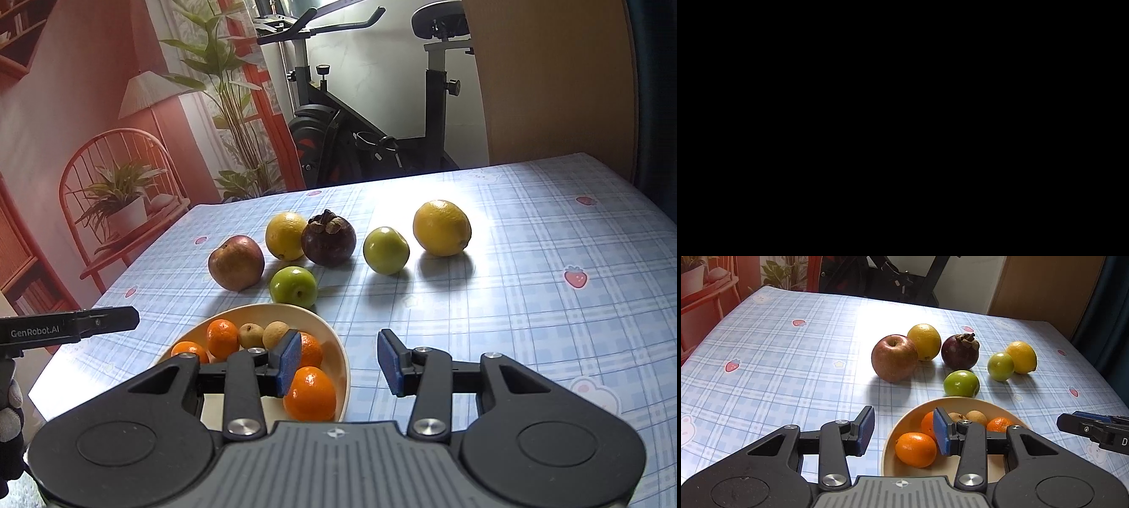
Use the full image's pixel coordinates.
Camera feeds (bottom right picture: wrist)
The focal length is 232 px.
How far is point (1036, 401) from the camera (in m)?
0.33
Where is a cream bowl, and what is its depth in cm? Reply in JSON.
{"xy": [954, 403], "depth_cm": 27.0}
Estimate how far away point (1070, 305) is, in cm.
58.3
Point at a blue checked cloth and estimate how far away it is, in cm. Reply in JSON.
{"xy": [783, 348], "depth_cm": 32.8}
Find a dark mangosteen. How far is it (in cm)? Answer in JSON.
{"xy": [960, 351], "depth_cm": 33.5}
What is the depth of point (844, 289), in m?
1.18
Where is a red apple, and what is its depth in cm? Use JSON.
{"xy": [894, 357], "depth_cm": 28.2}
